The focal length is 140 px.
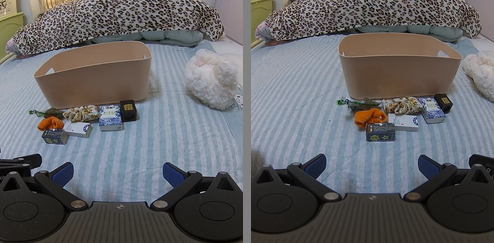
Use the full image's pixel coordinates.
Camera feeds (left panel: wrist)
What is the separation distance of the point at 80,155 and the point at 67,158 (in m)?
0.028

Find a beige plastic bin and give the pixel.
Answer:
(93, 78)

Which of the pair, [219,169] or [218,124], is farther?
[218,124]

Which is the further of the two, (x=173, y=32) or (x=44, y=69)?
(x=173, y=32)

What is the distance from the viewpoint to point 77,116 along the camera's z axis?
0.289 metres

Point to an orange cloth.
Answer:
(50, 123)

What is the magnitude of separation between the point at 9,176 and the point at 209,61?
1.519 ft

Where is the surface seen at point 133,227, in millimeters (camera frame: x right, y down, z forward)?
(5, 40, 41)

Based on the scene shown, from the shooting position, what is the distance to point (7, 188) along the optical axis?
58 millimetres

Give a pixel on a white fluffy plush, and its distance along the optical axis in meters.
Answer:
(212, 80), 0.291 meters

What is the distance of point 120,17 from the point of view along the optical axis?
60.9 cm

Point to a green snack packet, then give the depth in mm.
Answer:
(46, 112), 287 mm

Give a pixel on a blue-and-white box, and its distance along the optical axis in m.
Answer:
(110,117), 0.291 m

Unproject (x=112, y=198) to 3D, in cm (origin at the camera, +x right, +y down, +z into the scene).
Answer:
(-1.4, 12.4, 20.1)

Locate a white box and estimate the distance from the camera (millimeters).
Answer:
[77,128], 284 millimeters

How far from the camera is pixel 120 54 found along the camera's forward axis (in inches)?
16.81

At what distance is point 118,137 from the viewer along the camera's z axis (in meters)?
0.281

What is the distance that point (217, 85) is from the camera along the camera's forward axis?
28.2 centimetres

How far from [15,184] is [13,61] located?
50.86 inches

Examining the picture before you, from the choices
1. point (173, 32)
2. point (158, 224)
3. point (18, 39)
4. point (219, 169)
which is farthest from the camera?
point (18, 39)

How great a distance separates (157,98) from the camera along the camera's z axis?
0.357 m

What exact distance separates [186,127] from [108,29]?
69.2cm

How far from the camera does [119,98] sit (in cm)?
33.5
